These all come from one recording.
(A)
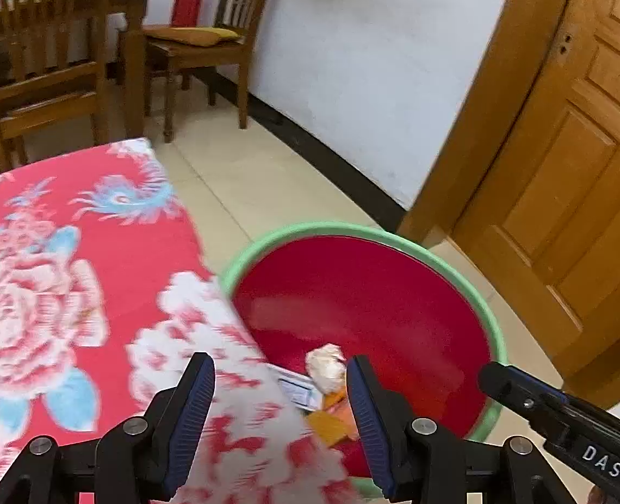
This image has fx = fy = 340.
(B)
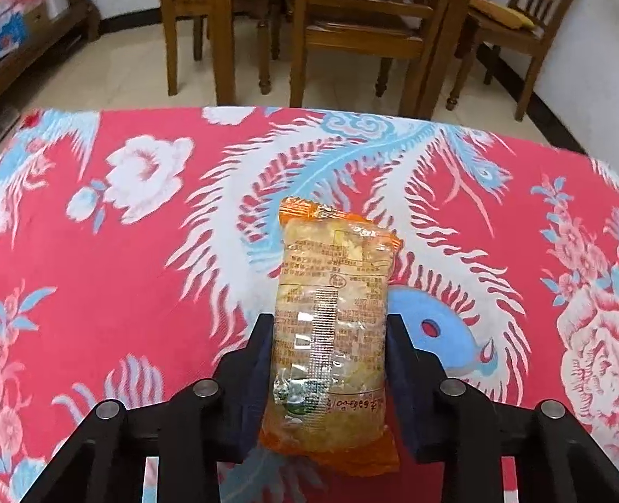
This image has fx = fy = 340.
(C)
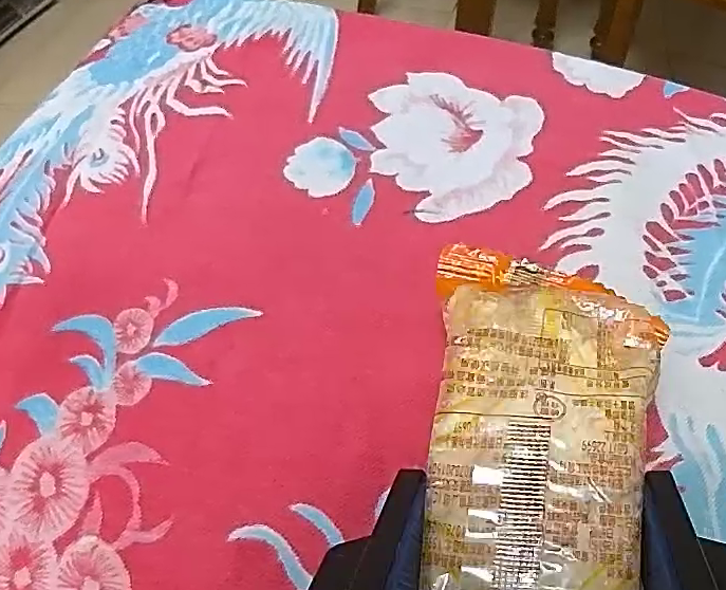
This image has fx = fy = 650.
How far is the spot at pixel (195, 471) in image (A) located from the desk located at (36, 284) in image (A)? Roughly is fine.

165 millimetres

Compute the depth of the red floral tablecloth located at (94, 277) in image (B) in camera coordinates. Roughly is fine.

143 millimetres

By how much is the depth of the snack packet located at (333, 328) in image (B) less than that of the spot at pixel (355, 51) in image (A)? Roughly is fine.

969 millimetres

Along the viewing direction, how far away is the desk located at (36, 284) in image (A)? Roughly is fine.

174 millimetres

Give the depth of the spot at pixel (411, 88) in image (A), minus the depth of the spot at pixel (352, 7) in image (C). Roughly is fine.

-444 millimetres

